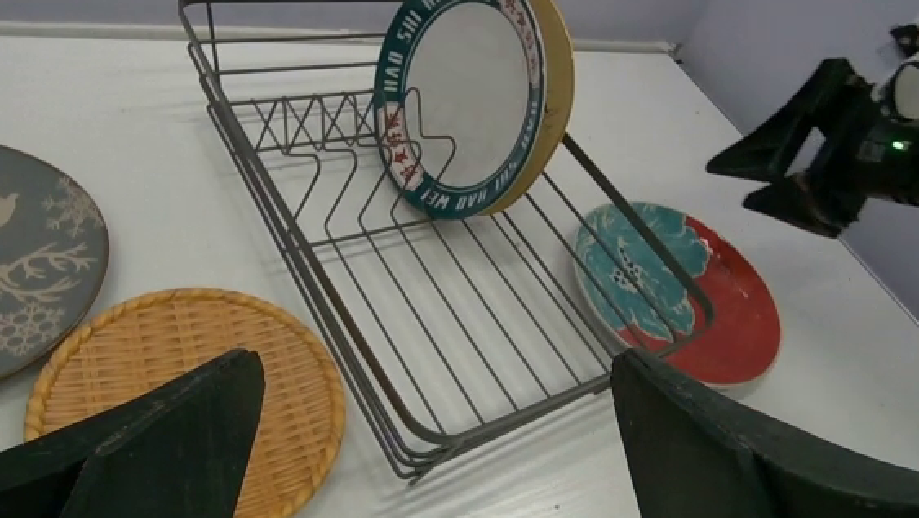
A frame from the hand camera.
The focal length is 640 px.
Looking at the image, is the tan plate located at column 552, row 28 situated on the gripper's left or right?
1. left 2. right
2. right
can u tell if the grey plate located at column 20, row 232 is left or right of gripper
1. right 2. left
2. left
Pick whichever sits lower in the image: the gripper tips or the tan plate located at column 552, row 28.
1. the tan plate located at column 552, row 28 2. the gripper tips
2. the gripper tips
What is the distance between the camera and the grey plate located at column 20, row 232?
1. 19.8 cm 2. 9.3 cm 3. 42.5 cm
3. 42.5 cm
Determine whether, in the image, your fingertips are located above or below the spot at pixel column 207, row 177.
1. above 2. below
2. below
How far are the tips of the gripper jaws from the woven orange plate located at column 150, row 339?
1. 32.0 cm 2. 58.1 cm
1. 32.0 cm
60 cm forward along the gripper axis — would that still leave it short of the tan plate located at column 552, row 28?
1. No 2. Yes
1. No
